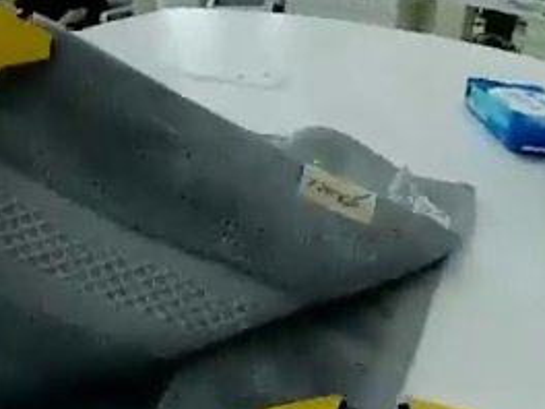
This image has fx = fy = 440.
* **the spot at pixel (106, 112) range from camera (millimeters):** 154
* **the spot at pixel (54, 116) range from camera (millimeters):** 142
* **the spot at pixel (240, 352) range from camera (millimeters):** 186
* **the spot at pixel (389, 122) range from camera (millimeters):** 429
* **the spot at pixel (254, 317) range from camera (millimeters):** 183
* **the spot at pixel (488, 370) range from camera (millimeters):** 171
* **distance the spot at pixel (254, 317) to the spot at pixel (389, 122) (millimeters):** 306
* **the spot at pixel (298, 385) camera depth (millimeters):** 173
